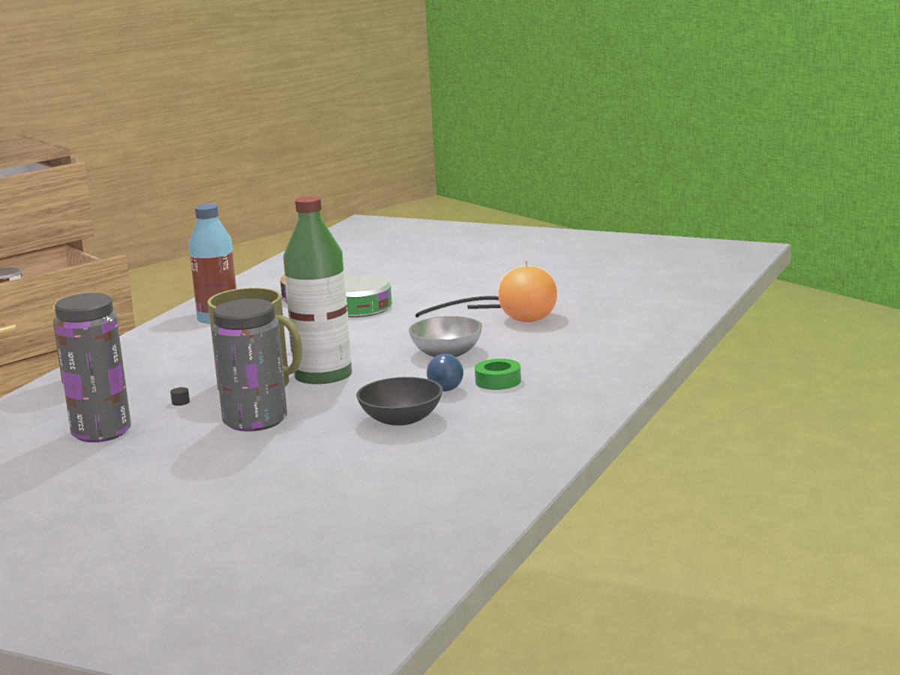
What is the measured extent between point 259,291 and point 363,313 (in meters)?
0.239

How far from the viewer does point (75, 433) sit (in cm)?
169.2

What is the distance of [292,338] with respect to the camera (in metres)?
1.775

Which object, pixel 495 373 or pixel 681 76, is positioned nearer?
pixel 495 373

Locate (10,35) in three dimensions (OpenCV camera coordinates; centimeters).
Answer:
(-138.8, -95.2, 489.7)

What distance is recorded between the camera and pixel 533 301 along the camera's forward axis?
1961mm

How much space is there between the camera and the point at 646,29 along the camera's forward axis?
197.19 inches

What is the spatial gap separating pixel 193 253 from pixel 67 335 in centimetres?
41.3

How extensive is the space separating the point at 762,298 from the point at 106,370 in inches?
128.80

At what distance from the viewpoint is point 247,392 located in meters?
1.677

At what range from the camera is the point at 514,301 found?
196.5 centimetres

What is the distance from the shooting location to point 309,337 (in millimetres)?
1807

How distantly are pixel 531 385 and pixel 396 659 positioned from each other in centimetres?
60.7

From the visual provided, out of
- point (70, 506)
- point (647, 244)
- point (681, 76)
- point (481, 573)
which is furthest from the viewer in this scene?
point (681, 76)

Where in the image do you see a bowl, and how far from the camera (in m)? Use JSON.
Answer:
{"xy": [400, 399], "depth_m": 1.737}

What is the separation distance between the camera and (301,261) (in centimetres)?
177.9

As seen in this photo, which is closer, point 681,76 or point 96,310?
point 96,310

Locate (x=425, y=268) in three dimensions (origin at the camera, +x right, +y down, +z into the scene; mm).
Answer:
(-35, -100, 2255)
